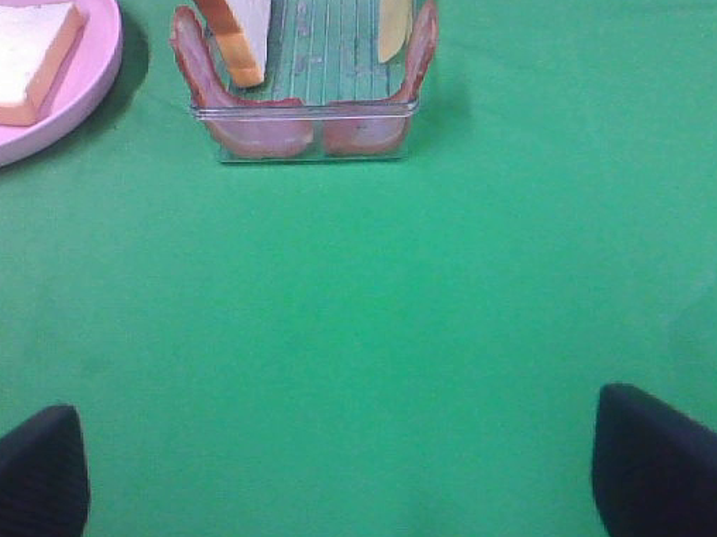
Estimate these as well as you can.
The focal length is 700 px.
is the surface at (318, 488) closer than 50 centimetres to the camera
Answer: yep
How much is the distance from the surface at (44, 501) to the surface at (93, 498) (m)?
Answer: ~0.249 metres
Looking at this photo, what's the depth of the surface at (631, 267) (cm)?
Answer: ~38.6 centimetres
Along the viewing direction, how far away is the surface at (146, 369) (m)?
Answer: ~0.362 metres
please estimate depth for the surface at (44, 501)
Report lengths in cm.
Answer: ~10.2 centimetres
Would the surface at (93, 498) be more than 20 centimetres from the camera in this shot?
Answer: yep
